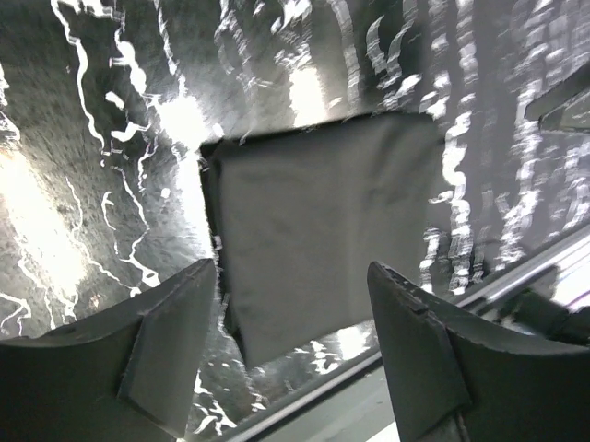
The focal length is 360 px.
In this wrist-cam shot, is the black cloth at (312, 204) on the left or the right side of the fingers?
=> right
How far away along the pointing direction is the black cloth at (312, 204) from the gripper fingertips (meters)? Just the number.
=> 0.12
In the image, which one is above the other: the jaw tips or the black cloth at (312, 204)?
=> the black cloth at (312, 204)
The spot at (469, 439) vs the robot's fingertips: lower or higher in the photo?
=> lower
